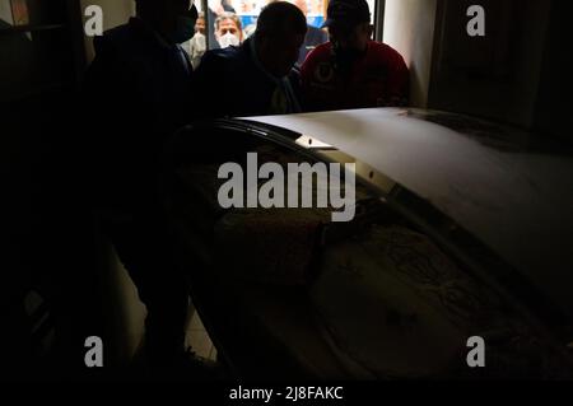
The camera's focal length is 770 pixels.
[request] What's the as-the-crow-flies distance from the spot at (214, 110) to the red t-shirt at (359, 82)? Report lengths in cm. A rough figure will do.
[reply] 74
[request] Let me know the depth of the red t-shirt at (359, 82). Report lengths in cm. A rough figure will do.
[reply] 359
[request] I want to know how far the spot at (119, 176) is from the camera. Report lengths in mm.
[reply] 3226
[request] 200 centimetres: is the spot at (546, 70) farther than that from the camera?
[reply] yep
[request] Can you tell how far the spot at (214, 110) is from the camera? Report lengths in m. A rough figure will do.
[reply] 3.27
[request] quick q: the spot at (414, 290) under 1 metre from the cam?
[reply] nope
